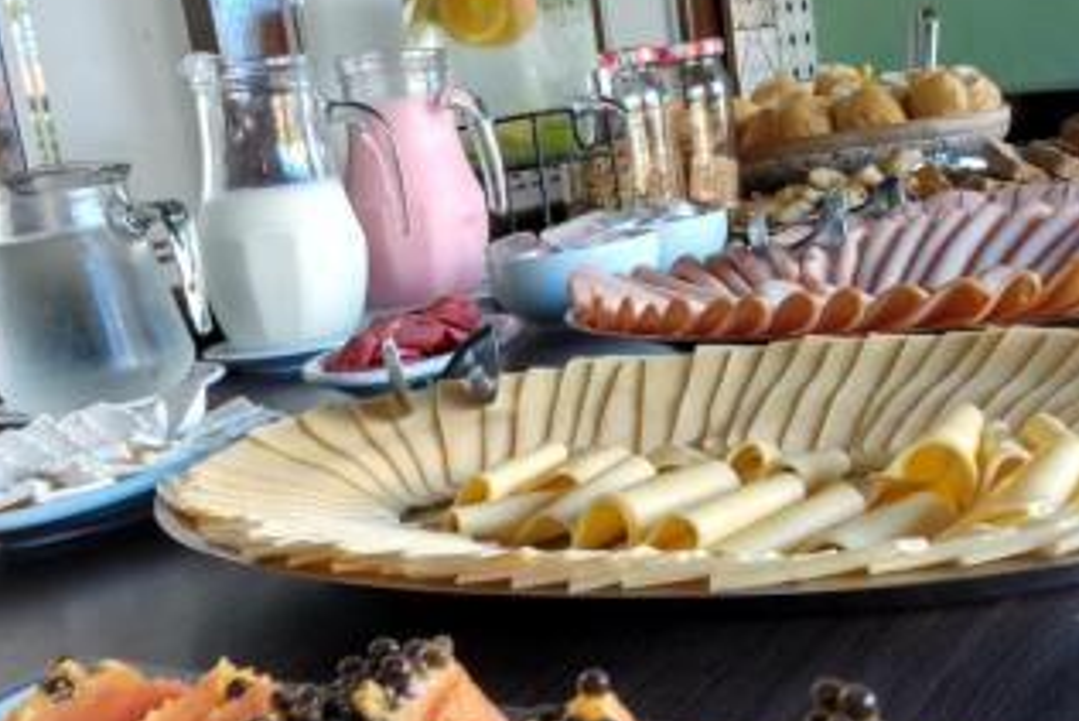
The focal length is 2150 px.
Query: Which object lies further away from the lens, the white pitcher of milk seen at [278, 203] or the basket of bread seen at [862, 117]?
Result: The basket of bread.
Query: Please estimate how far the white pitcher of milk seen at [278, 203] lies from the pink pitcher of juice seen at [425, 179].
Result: 22 centimetres.
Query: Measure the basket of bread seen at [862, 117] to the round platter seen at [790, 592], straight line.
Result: 155 centimetres.
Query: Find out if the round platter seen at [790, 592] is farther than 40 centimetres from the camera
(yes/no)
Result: Yes.
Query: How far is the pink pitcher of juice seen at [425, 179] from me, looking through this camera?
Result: 182 centimetres.
